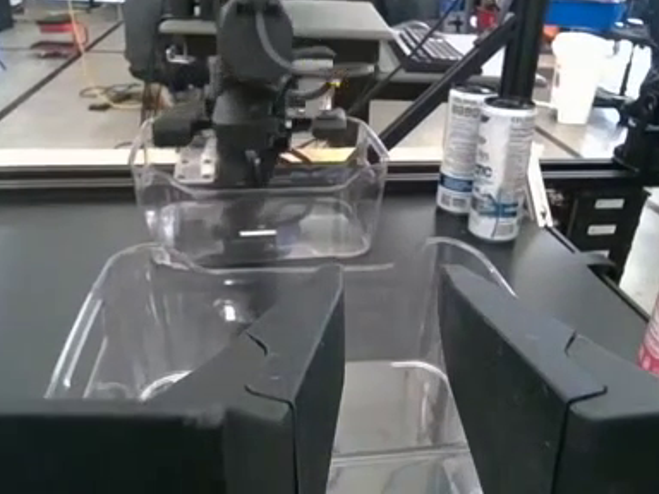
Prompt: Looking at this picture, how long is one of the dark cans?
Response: ~15.6 centimeters

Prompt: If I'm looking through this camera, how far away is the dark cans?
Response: ~59.9 centimeters

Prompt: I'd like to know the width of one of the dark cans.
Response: ~5.4 centimeters

